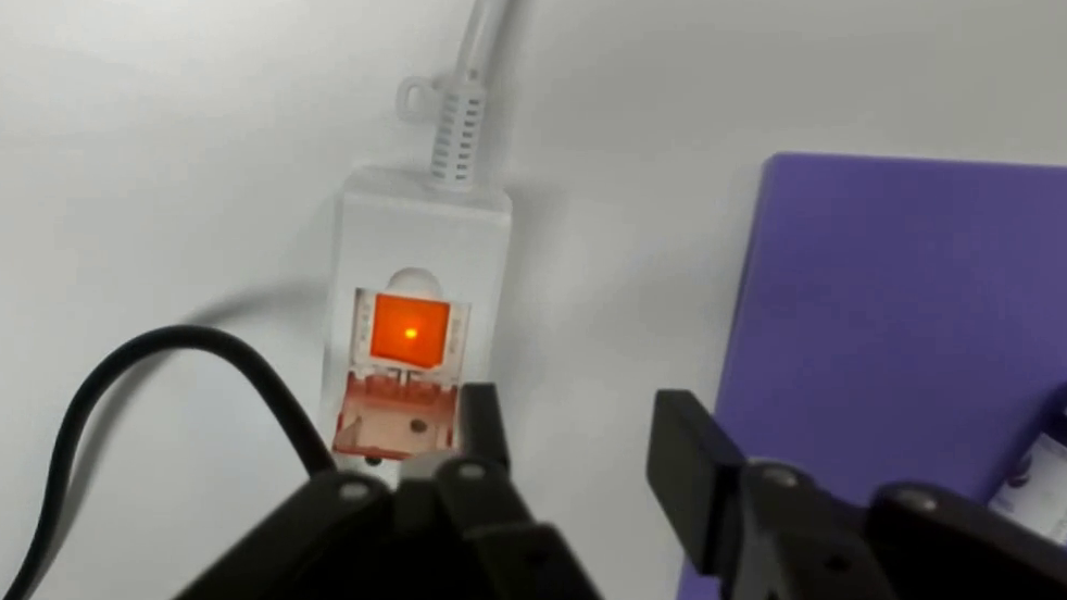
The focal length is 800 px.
**If this photo were mirrored top-to-bottom, would the small bottle at (x=1056, y=488) appear on the left or right of the orange switch?**
Right

**If the small bottle at (x=1056, y=488) slid sideways at a constant speed, which way, right or left, would get it out of the photo later?**
Left

